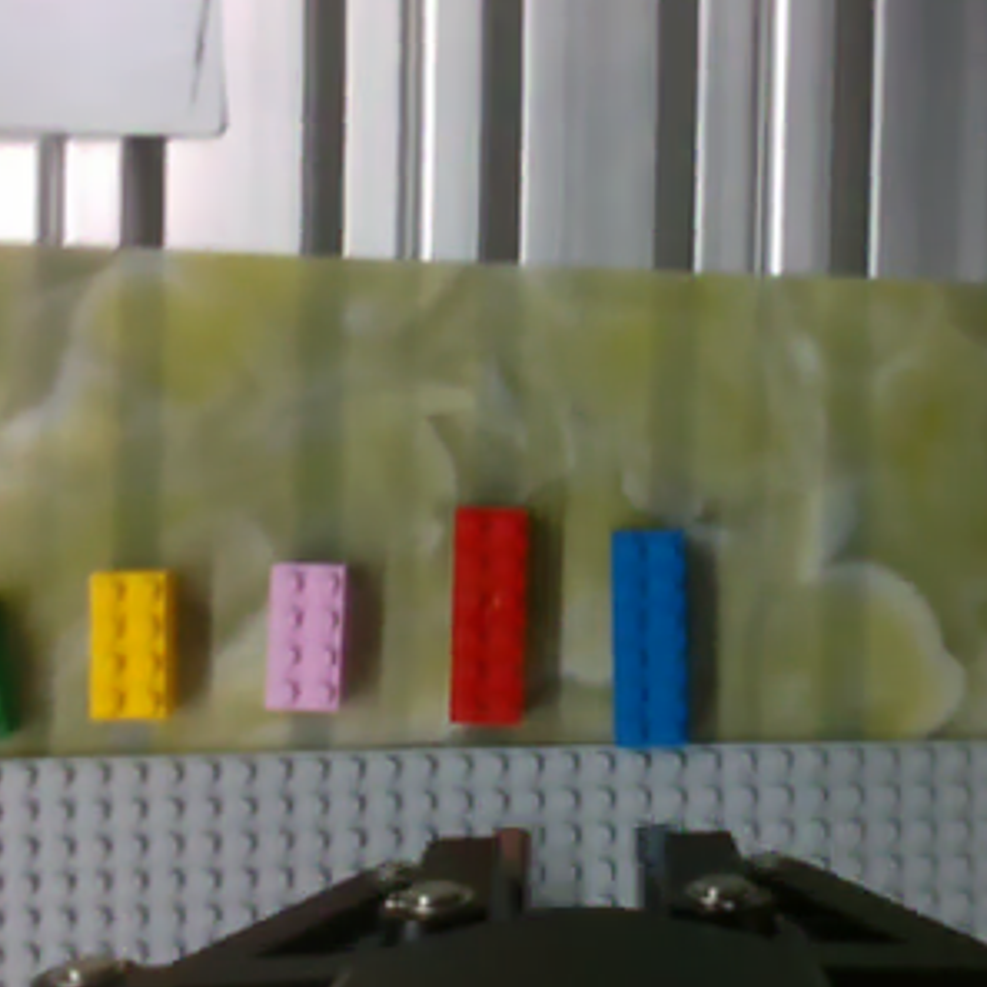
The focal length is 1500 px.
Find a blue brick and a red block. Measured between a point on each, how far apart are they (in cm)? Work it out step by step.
Blue brick: at (653, 676), depth ≈ 33.1 cm
Red block: at (490, 566), depth ≈ 32.8 cm
Difference in the image plane ≈ 4.3 cm
Depth difference = 33.1 − 32.8 = 0.3 cm
Total distance = √(difference in the image plane² + depth difference²) = √(4.3² + 0.3²) = 4.3 cm
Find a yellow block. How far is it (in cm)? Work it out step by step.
Position in the image: (127, 593)
Edges: (132, 573), (132, 719)
Size in pixels = 719 − 573 = 146 px
Actual size ≈ 3.2 cm
Depth = focal length × actual size ÷ size in pixels = 1500 × 3.2 ÷ 146 = 32.9 cm
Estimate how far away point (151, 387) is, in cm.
33.6
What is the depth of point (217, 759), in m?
0.335
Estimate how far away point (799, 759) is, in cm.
33.7
